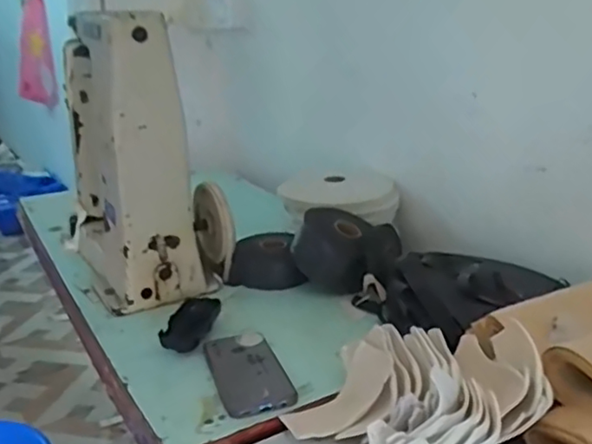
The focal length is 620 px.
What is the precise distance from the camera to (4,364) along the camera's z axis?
6.607 ft

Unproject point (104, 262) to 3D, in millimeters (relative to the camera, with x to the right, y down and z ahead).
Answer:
(-299, 63, 973)

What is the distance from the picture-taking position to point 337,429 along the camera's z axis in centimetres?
61.2

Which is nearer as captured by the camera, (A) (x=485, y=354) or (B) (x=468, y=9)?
(A) (x=485, y=354)

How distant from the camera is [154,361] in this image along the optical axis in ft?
2.44

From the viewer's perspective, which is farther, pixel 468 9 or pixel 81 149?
pixel 468 9

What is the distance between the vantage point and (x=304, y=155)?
5.148 ft

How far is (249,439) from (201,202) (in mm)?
435

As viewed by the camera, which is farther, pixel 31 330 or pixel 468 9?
pixel 31 330

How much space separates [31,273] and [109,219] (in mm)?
2008

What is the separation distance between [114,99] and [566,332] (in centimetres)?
57.6

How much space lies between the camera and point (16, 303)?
2.43m

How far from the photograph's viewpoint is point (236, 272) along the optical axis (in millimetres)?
962

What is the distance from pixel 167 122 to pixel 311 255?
0.922 feet

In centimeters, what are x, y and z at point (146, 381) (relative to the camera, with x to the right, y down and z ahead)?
(-16.8, 18.0, 70.3)

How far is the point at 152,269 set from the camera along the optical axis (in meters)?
0.86

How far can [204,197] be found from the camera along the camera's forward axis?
95.7 centimetres

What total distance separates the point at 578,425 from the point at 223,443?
12.97 inches

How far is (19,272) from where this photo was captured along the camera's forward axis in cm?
265.9

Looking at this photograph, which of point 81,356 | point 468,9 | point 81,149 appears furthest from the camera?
point 81,356

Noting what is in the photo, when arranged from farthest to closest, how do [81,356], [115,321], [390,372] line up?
[81,356]
[115,321]
[390,372]

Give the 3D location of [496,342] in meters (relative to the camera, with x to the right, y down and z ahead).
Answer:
(0.212, 0.128, 0.661)

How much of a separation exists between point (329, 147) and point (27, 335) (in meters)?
1.36
